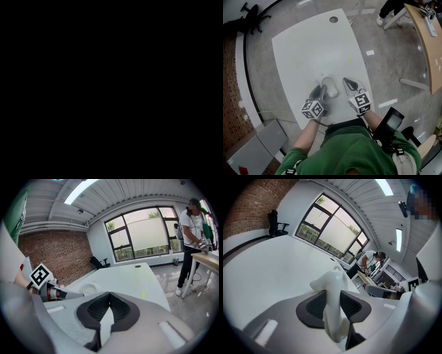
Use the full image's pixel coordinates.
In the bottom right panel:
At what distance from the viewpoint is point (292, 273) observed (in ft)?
0.49

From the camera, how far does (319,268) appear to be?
10.89 inches

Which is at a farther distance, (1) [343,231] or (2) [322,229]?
(1) [343,231]

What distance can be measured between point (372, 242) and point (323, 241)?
291.9 cm

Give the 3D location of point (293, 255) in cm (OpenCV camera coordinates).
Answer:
(-18.0, -4.8, 21.6)

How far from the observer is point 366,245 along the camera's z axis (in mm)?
2699

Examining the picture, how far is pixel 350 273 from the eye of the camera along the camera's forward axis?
1.33 m

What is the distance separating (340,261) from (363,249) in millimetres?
1736

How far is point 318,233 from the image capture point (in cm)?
193.8

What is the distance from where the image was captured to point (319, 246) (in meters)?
2.25

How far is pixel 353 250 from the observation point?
2.85m

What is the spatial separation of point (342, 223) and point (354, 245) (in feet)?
4.26

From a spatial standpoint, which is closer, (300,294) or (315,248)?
(300,294)

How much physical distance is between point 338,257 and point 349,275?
5.515ft

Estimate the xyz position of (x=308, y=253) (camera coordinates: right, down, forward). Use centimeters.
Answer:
(-15.4, -8.7, 33.1)

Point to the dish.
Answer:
(334,292)

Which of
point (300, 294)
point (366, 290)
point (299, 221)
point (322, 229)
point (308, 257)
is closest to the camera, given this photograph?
point (300, 294)

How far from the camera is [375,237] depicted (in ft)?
7.37
